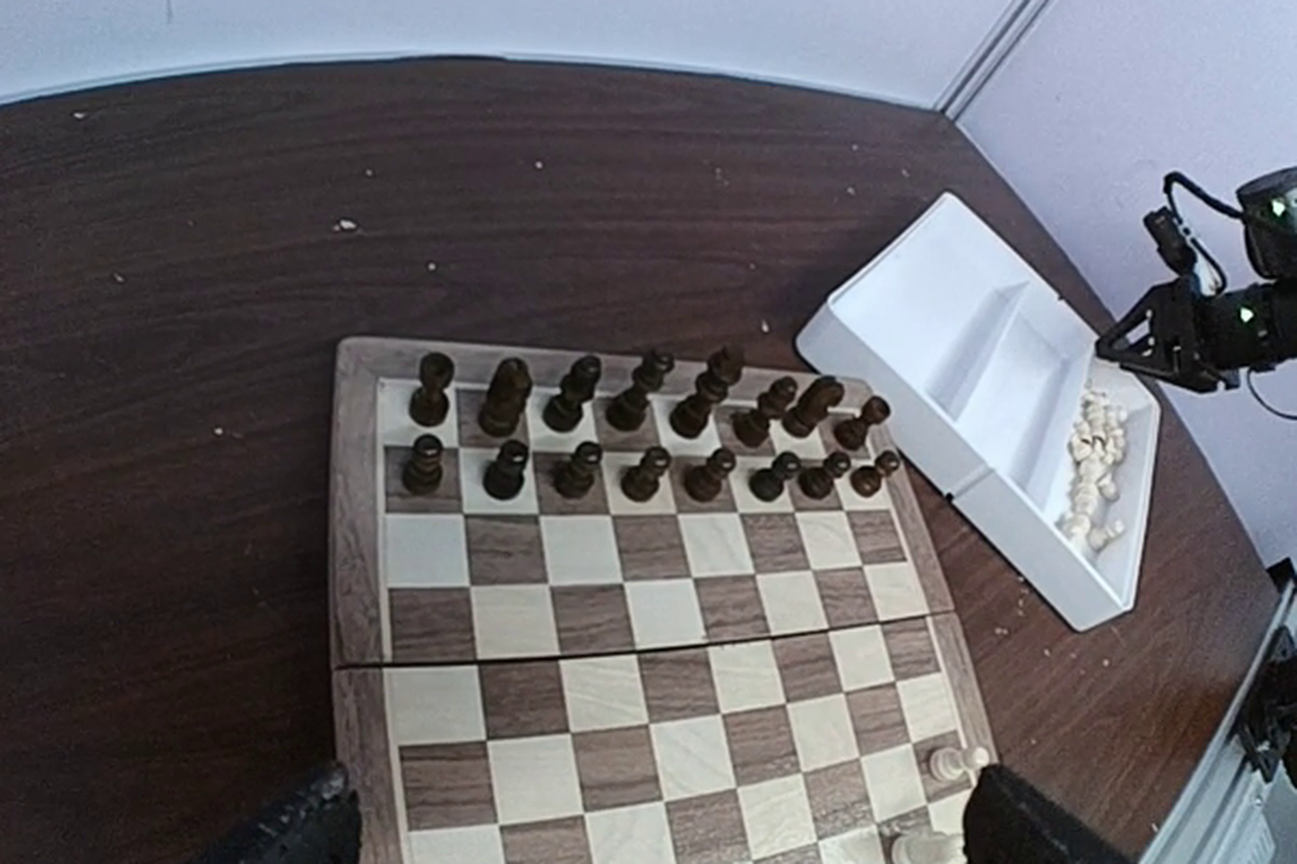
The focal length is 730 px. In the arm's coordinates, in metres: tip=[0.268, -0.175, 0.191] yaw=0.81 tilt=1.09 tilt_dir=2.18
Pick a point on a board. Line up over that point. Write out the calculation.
Board: at (664, 714)
Where the gripper would land: (494, 853)
Offset right in the picture ≈ 0.060 m
Offset up in the picture ≈ 0.057 m
Picture right, in the arm's axes = (cos(yaw), sin(yaw)) = (cos(0.81), sin(0.81)) = (0.689, 0.724)
Picture up, in the arm's axes = (-sin(yaw), cos(yaw)) = (-0.724, 0.689)
Move = offset right * picture right + offset up * picture up = 0.060 * (0.689, 0.724) + 0.057 * (-0.724, 0.689) = (0.000, 0.083) m
New position = tip + move = (0.268, -0.175) + (0.000, 0.083) = (0.268, -0.092) m
Distance to move = sqrt(0.000^2 + 0.083^2) = 0.083 m
Lined up before moving (within 0.02 m)? 0.083 >= 0.02, so no
